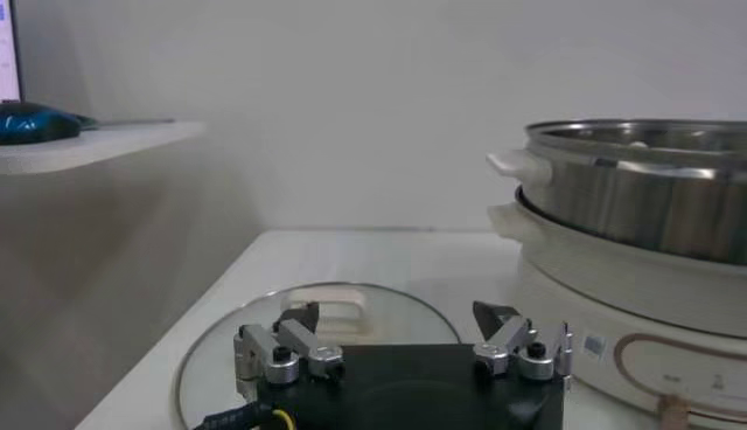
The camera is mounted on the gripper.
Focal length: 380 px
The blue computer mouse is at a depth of 357 mm.
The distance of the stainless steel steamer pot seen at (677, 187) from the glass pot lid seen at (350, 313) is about 286 mm.
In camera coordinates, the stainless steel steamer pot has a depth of 256 mm.
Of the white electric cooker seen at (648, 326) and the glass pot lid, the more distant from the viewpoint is the glass pot lid.
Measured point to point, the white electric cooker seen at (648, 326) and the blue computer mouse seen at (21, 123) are 573 mm apart.
